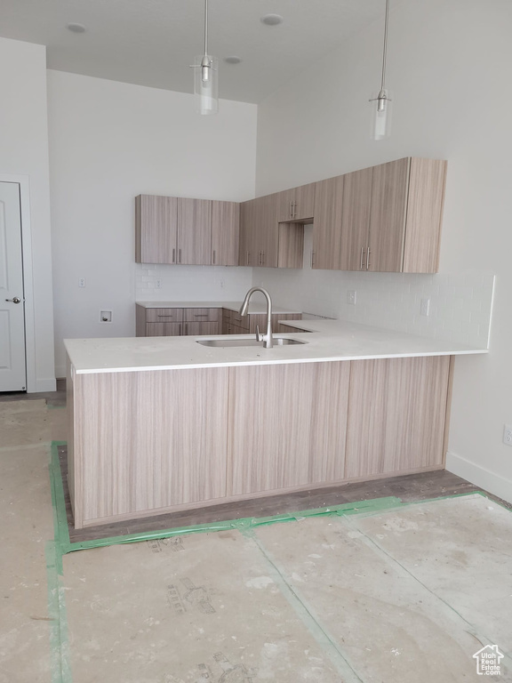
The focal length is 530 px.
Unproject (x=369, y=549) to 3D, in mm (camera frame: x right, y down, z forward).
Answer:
(539, 987, 2504)

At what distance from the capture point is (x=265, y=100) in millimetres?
6105

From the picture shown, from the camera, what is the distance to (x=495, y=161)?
3088 mm

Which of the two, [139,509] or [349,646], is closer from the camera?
[349,646]

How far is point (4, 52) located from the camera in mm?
4715

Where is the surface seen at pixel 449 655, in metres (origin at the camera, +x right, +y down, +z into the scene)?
(0.67, 1.09, 1.83)

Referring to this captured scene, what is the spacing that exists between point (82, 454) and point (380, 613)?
59.9 inches

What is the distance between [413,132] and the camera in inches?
147

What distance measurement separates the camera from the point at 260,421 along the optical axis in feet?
9.73

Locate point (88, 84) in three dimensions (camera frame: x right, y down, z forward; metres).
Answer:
(-1.76, -2.70, 5.54)

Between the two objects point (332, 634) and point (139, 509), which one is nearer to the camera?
point (332, 634)

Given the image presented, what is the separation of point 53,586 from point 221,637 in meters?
0.75

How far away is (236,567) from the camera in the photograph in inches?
90.7

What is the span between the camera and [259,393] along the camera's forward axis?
2.95 meters

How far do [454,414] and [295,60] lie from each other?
3584 mm

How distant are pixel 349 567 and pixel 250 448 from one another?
2.85 feet

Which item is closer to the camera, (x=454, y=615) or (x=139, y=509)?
(x=454, y=615)

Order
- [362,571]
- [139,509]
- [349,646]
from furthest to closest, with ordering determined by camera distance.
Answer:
1. [139,509]
2. [362,571]
3. [349,646]

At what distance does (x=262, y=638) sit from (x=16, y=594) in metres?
0.99

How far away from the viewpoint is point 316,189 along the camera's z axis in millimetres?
4395

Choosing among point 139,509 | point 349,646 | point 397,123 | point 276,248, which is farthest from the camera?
point 276,248

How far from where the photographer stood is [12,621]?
1.92m

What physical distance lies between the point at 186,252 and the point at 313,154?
1.72 meters
